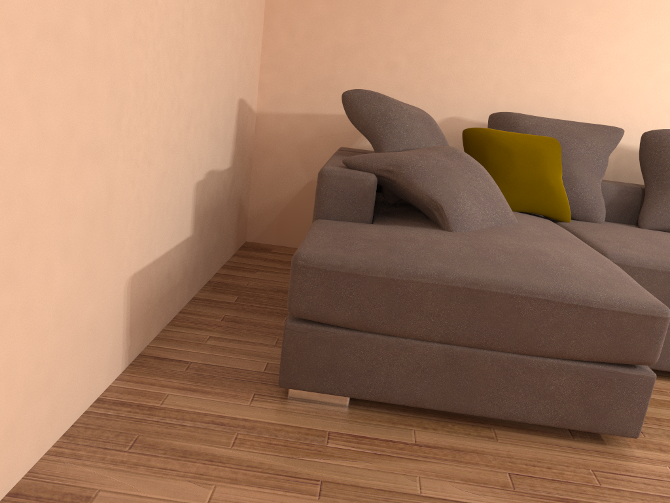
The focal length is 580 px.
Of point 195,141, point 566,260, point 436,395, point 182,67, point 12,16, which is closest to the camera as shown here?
point 12,16

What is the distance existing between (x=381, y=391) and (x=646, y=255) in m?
1.38

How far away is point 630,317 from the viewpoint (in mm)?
1887

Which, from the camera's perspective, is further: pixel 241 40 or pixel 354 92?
pixel 241 40

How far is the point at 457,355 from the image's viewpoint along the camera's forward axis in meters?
1.96

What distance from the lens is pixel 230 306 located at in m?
2.88

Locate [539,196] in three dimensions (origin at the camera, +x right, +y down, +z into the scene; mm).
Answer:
(1102, -294, 3127)

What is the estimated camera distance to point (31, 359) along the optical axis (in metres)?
1.50

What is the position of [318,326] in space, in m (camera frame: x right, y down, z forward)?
(-0.06, 0.26, 1.99)

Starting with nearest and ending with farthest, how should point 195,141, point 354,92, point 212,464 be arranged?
1. point 212,464
2. point 195,141
3. point 354,92

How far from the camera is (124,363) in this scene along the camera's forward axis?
2.14 metres

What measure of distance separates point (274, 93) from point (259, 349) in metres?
2.01

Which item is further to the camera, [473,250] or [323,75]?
[323,75]

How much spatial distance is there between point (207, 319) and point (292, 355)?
814 mm

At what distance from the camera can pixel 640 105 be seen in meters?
3.69

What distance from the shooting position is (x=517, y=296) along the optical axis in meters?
1.90

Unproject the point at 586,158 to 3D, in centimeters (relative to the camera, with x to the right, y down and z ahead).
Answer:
(142, -53, 328)

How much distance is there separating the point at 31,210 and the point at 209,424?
87cm

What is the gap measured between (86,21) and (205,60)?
1.11 m

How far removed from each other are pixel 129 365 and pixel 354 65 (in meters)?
2.43

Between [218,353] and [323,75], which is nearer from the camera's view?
[218,353]

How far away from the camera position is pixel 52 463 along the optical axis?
160 centimetres

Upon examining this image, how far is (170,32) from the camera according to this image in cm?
216
